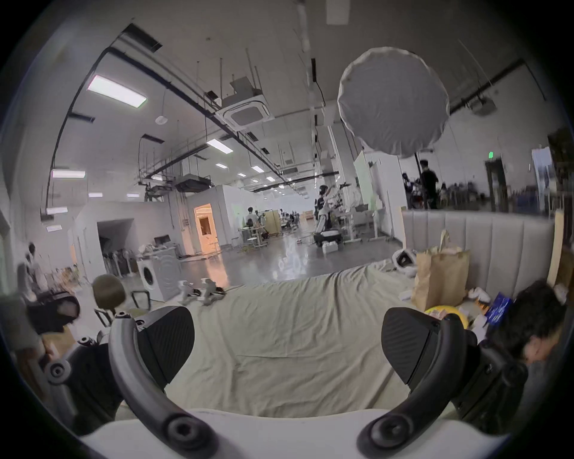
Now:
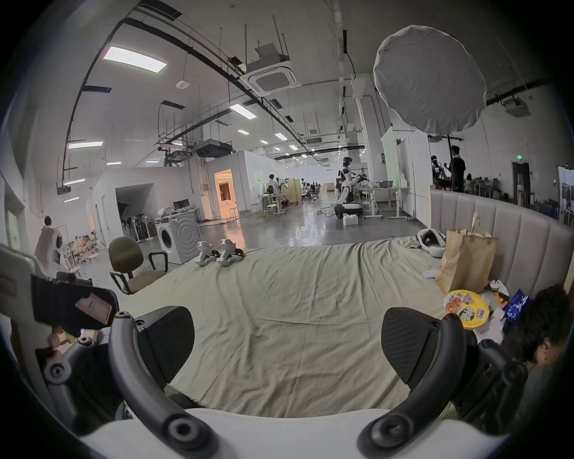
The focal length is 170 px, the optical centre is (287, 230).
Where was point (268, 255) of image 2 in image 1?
[247, 292]
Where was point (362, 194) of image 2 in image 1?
[341, 220]
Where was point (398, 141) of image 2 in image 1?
[370, 163]
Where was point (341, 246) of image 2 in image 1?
[319, 278]
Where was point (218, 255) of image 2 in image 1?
[199, 293]
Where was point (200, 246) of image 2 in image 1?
[181, 286]
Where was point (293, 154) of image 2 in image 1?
[271, 185]
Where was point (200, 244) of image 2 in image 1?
[181, 283]
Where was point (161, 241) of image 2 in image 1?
[143, 278]
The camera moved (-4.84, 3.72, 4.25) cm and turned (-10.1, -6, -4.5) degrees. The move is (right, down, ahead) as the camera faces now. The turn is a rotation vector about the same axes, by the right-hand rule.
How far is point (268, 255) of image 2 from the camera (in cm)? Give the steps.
Match in image 1: (247, 292)
Lens distortion: small
Corrected for the turn = (247, 292) rotated by (10.1, 6, 4.5) degrees = (263, 257)
Parallax in x = 263 - 268 = -5 px, too small to triangulate
Depth by eye ≈ 119.9 cm
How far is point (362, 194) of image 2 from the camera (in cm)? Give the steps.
Match in image 1: (341, 220)
Lens distortion: too large to triangulate
Depth by eye ≈ 453.2 cm
